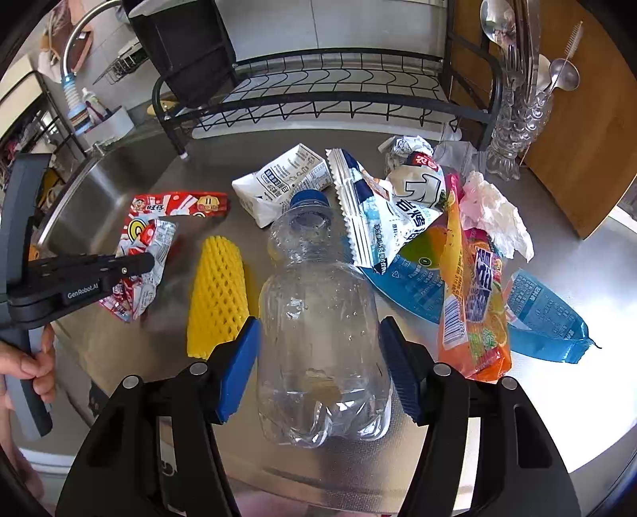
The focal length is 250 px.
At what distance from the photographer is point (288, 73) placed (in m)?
0.345

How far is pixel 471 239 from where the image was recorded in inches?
7.04

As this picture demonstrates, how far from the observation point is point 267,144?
0.287 m

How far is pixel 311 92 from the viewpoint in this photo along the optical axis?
19.6 centimetres

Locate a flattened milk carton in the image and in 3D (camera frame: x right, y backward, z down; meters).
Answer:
(283, 179), at (-0.033, -0.224, -0.079)

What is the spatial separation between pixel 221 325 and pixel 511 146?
331 millimetres

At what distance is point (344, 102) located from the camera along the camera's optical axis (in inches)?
9.77

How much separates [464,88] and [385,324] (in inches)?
12.62

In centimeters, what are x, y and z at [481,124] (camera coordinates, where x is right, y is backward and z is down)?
(17.5, -18.7, -14.7)

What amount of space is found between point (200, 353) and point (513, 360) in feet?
0.767

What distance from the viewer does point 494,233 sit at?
15.8 cm

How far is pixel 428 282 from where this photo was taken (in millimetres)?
166

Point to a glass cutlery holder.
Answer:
(522, 119)

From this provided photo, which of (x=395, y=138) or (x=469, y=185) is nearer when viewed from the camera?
(x=469, y=185)

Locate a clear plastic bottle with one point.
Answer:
(319, 298)

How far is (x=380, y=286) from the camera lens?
172mm

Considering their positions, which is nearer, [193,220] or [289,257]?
[289,257]

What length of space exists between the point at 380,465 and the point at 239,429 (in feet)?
0.329

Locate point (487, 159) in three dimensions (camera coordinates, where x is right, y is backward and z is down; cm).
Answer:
(20.3, -22.2, -12.3)

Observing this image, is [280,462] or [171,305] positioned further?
[171,305]

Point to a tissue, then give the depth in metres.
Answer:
(494,215), 0.152 metres

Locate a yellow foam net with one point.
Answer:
(217,294)
